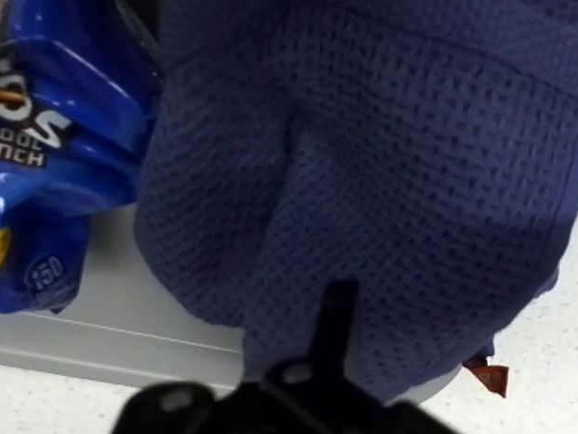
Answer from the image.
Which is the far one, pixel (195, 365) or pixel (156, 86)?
Pixel (195, 365).
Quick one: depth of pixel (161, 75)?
20.9 cm.
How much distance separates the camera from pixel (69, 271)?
26.0 cm.
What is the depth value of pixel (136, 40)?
20.8 cm.
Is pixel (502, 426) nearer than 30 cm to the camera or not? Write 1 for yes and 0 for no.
0
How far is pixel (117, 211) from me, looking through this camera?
29.5 cm.
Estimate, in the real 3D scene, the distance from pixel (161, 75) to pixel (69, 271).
8.9 cm.
